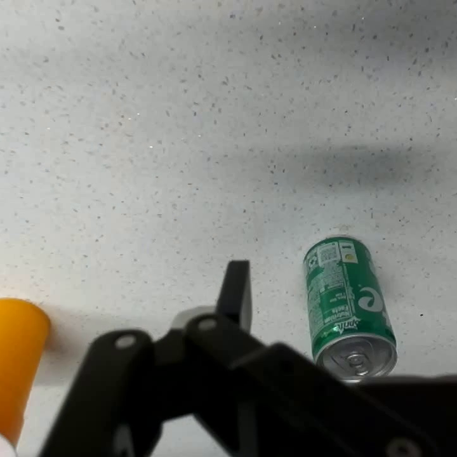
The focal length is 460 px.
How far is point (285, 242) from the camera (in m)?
0.375
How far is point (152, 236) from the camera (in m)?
0.366
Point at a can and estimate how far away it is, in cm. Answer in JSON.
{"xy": [346, 292], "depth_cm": 31.7}
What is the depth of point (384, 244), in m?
0.381
